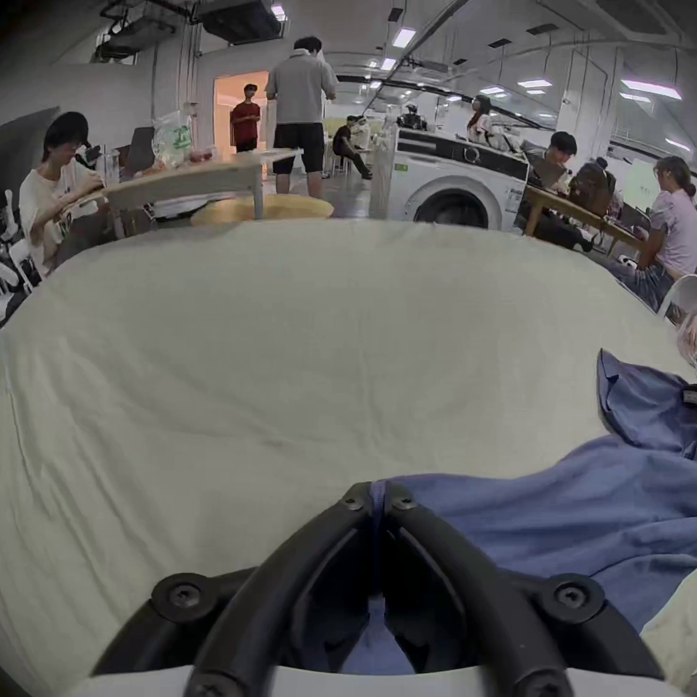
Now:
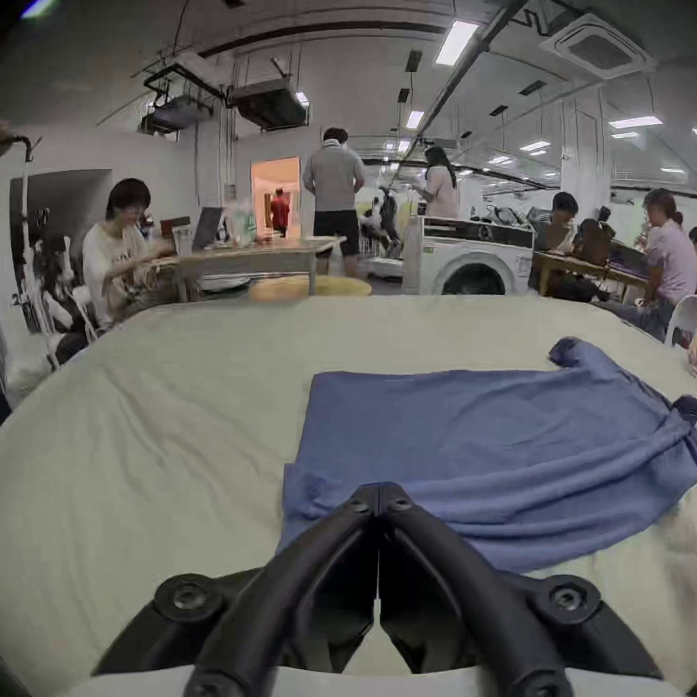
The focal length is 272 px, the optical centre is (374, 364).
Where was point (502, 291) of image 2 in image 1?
[484, 224]
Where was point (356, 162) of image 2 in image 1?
[326, 72]
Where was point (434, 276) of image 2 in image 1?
[407, 198]
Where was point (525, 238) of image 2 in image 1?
[517, 169]
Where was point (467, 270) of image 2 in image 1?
[446, 195]
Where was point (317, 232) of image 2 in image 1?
[276, 145]
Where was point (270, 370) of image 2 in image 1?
[160, 341]
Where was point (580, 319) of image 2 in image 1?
[575, 272]
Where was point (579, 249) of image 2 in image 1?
[575, 193]
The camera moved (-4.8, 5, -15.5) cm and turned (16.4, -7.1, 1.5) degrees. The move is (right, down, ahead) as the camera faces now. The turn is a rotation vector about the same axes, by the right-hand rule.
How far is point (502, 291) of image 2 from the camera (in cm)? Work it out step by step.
Match in image 1: (484, 224)
Lens distortion: too large to triangulate
Estimated depth ≈ 125.6 cm
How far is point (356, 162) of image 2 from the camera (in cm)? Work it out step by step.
Match in image 1: (326, 72)
Lens distortion: too large to triangulate
Estimated depth ≈ 197.1 cm
